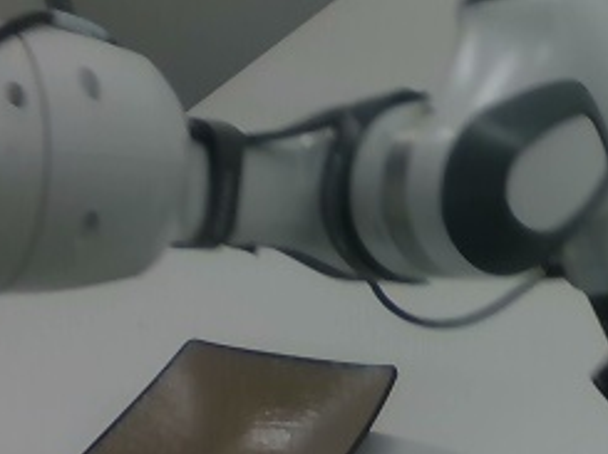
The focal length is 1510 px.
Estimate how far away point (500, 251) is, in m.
0.737
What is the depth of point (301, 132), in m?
0.806
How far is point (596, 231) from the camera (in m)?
0.814
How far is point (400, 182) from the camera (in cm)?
74.4
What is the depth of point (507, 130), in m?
0.731
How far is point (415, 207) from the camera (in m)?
0.738
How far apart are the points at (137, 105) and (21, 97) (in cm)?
4.9
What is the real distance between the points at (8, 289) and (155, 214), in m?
0.063
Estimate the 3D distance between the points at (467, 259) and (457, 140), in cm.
5.9
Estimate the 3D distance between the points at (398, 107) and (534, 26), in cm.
8.3
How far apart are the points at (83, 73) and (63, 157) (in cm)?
3.7
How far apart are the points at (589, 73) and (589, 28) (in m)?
0.023
